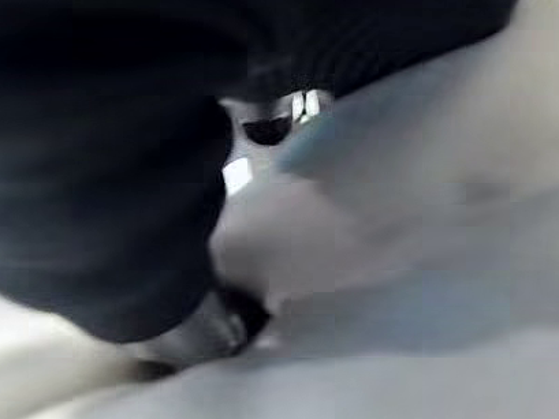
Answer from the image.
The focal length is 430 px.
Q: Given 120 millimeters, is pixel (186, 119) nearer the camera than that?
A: Yep
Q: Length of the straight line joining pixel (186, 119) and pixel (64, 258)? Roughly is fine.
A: About 31 millimeters
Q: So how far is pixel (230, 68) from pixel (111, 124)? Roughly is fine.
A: About 21 millimeters
